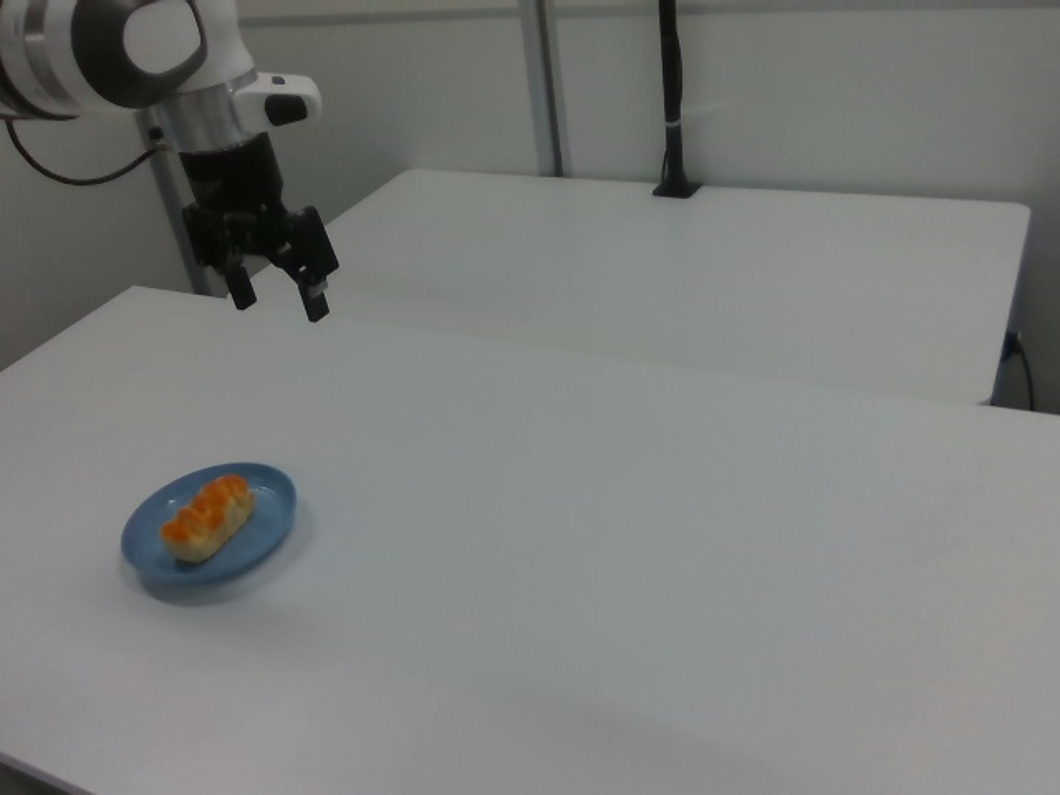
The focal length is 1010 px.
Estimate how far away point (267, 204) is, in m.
0.849
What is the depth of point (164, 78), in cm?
71.5
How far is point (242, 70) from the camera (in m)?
0.799
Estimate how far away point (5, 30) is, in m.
0.694
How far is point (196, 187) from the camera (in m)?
0.839
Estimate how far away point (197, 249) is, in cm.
92.5
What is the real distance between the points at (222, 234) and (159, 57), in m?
0.200
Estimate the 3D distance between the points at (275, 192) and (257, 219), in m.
0.028
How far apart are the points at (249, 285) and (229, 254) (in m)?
0.055
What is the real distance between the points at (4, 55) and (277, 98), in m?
0.196
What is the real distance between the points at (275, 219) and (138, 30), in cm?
20.0
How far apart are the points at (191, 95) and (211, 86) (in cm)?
1.7
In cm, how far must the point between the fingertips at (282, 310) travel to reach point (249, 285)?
4.7
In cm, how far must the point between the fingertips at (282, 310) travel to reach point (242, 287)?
4.8
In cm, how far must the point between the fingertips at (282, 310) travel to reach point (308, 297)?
5.6
